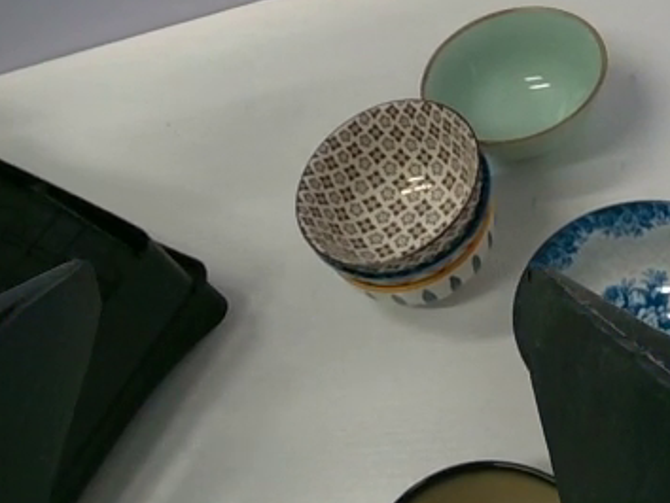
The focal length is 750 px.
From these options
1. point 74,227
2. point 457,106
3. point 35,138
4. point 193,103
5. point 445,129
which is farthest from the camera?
point 35,138

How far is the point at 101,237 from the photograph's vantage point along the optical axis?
1.933ft

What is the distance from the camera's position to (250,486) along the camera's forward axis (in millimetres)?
468

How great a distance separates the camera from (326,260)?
0.428 metres

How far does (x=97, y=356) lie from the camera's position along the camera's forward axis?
0.436 m

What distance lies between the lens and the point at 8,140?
762mm

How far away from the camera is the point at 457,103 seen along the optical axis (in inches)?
20.05

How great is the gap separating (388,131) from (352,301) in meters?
0.121

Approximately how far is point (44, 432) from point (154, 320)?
345mm

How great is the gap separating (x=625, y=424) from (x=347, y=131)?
1.235ft

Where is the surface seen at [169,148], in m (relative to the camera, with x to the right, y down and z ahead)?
(-0.148, -0.092, 0.661)

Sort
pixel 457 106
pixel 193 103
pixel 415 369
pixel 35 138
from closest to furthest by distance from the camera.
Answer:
pixel 415 369 → pixel 457 106 → pixel 193 103 → pixel 35 138

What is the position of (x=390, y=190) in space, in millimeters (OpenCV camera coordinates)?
(34, -38, 462)

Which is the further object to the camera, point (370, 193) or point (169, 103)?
point (169, 103)

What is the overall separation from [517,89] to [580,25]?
6.0 cm

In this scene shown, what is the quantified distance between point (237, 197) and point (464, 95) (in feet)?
0.656

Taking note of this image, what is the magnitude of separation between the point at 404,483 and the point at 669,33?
0.360 metres

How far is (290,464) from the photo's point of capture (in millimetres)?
466

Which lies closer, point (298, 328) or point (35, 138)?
point (298, 328)

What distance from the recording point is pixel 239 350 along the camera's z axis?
0.523 m

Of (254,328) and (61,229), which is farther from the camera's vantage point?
(61,229)

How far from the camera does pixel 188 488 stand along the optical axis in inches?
19.03

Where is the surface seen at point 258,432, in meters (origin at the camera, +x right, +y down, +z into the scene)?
(-0.049, 0.114, 0.485)
